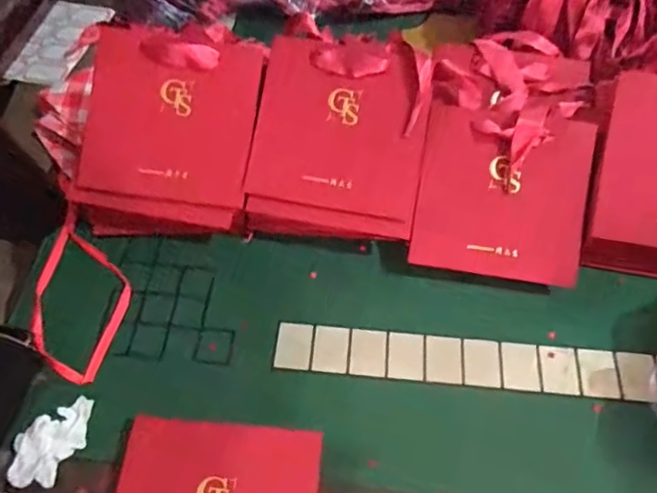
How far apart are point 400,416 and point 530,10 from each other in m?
0.41

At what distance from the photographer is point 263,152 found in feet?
1.50

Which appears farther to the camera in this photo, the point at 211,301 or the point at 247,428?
the point at 211,301

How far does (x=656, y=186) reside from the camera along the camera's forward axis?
44.2 cm

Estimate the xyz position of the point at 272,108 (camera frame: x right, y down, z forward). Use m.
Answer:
(-0.048, -0.118, 0.458)

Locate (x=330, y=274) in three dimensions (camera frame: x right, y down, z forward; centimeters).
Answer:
(0.2, 2.6, 49.1)

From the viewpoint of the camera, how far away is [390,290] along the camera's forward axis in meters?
0.49

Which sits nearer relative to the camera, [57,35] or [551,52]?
[551,52]

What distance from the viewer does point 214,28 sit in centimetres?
48.7

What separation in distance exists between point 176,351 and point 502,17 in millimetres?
451

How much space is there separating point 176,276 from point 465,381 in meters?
0.26

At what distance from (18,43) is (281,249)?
1.348 feet

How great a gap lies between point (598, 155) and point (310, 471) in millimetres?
346

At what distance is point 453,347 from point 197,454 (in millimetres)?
217

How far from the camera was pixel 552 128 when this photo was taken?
1.490 feet

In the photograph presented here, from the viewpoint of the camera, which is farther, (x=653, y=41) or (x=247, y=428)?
(x=653, y=41)

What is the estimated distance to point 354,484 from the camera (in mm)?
393

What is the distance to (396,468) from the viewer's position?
1.319ft

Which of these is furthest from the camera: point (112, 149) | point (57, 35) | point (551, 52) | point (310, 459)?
point (57, 35)

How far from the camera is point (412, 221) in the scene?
45.6cm

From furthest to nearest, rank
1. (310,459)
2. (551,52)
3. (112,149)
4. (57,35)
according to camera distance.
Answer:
(57,35), (551,52), (112,149), (310,459)

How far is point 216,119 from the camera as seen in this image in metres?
0.46

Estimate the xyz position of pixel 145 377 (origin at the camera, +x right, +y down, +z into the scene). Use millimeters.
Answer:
(-149, 106, 437)
